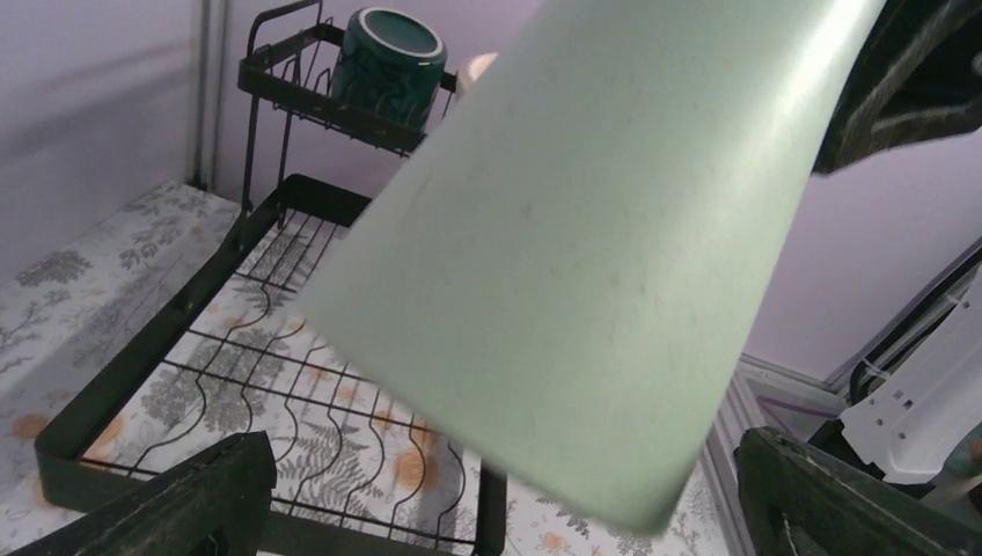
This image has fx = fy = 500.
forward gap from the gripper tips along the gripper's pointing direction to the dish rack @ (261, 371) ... 29.9 centimetres
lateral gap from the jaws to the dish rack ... 21.6 centimetres to the left
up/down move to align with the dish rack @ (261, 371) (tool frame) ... 19.7 centimetres down
